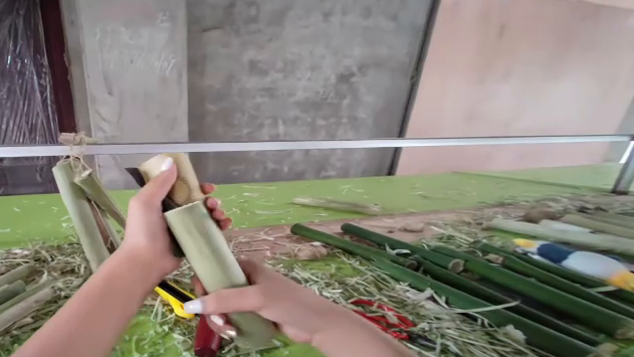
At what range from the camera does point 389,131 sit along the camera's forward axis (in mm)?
3420

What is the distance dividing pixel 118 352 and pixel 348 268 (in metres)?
0.428

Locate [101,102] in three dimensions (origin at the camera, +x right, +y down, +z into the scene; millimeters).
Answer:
(-1026, -532, 1400)

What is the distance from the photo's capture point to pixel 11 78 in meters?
1.385

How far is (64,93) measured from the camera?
1.557m

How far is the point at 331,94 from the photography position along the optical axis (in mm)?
2927

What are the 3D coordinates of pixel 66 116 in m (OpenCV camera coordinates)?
(-1.464, -0.543, 1.637)

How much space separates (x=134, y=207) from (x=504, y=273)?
61.2cm

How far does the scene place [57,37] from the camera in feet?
4.754

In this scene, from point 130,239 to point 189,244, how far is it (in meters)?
0.047

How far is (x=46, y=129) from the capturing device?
60.13 inches

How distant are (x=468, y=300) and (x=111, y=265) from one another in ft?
1.562

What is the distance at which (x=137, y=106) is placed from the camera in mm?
1449

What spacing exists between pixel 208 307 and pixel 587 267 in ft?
2.211

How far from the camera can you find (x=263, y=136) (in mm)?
2578

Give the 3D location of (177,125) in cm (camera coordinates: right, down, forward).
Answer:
(-71.3, -39.6, 163.5)

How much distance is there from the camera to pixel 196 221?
23.5 cm
